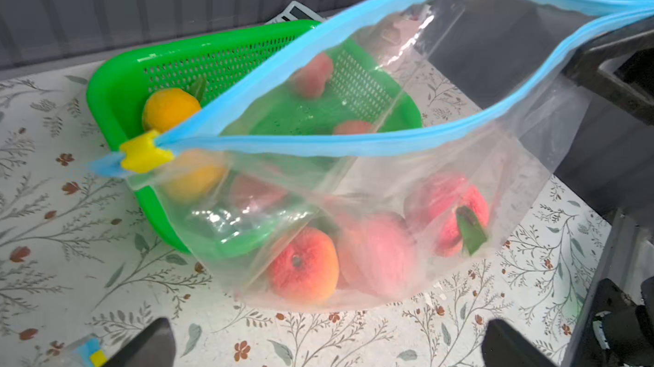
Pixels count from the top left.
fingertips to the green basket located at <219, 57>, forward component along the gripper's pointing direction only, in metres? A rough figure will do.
Approx. 0.37 m.
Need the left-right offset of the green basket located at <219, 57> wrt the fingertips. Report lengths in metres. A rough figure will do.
About 0.15 m to the left, I think.
